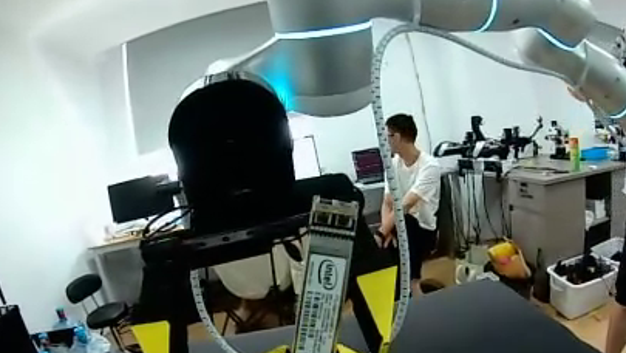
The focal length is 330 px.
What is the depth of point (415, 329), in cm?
47.9
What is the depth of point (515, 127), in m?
1.72
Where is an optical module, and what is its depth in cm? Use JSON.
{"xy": [322, 285], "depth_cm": 10.0}
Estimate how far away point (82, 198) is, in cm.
221.5
